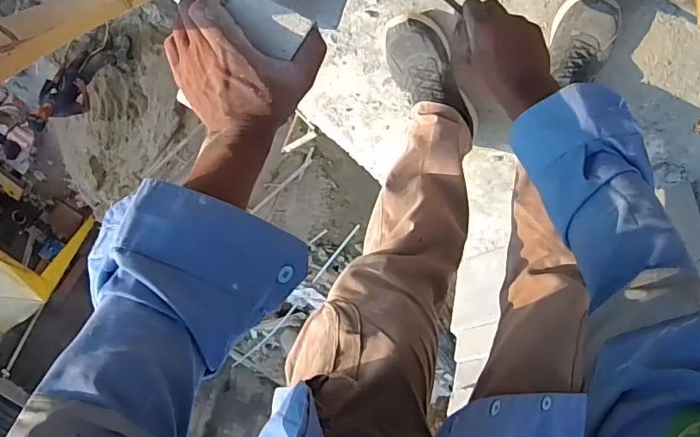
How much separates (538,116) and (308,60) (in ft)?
0.701

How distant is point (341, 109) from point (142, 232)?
2.279 feet

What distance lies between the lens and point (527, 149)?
476 mm

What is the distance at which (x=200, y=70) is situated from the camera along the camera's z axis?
1.314 feet

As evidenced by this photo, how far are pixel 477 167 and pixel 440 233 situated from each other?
13.19 inches

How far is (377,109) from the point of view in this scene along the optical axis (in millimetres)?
976

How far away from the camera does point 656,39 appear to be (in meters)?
0.730

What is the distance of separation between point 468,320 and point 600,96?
0.765 metres

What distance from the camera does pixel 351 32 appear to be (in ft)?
2.790

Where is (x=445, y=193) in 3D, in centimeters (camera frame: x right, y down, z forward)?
(14.3, -3.5, 77.8)

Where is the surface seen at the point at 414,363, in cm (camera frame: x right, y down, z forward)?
(7.9, 17.1, 60.5)

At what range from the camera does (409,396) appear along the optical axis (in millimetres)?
579

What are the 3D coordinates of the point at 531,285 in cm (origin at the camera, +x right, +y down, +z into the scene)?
(22.1, 8.3, 61.3)

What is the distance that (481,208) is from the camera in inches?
43.58

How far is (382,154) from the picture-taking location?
105.7cm

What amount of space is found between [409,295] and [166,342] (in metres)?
0.395

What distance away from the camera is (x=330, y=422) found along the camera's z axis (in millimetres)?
551
